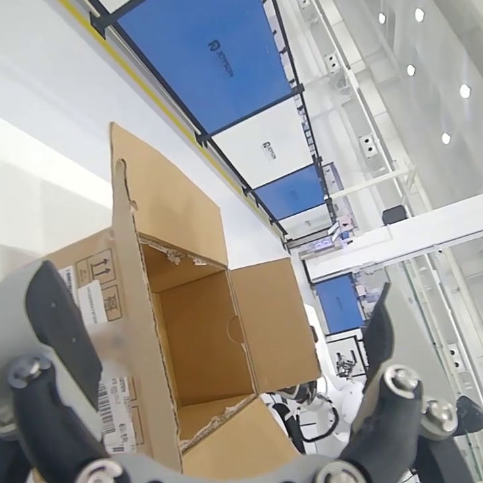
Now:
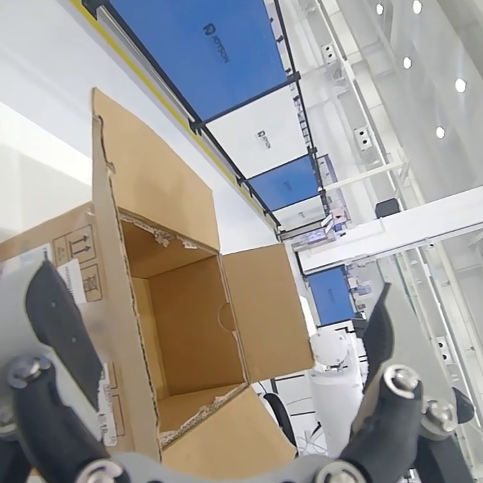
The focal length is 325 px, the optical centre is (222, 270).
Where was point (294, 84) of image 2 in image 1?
[298, 95]
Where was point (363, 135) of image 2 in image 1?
[368, 142]
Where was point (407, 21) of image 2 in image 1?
[409, 29]
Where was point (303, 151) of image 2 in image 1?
[308, 160]
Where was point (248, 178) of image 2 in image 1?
[254, 188]
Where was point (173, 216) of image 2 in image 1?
[184, 236]
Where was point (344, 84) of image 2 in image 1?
[348, 93]
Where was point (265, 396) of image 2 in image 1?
[274, 406]
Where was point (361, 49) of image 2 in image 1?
[364, 58]
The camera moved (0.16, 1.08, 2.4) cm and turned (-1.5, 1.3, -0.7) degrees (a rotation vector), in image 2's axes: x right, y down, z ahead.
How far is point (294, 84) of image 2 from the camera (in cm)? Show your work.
Same point in image 1: (298, 95)
Lens distortion: small
With the camera's turn undone = (298, 95) rotated by (1.5, -1.3, 0.7) degrees = (294, 86)
Disparity in y = 86 - 84 = 2 px, too small to triangulate
Estimated depth: about 296.8 cm
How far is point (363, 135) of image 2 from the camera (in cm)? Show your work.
Same point in image 1: (368, 142)
Lens distortion: small
With the camera's turn undone = (368, 142) rotated by (1.5, -1.3, 0.7) degrees = (362, 135)
Disparity in x = 362 - 363 = -1 px, too small to triangulate
Estimated depth: about 611.7 cm
